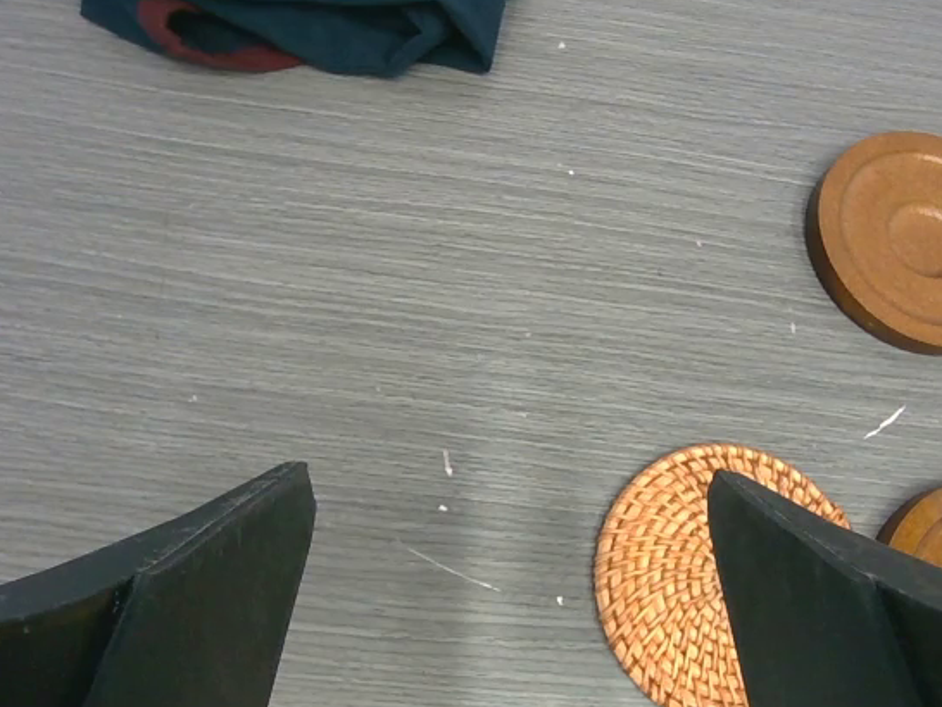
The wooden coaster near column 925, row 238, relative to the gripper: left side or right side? Right
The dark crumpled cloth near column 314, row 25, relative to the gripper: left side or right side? Left
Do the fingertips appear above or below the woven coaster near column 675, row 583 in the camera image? Above
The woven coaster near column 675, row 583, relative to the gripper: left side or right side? Right
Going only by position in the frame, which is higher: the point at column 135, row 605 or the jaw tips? The jaw tips
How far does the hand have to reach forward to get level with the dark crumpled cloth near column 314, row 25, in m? Roughly 0.234 m
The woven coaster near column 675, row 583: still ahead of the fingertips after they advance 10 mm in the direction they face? Yes
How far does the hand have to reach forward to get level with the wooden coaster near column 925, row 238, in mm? Roughly 174 mm
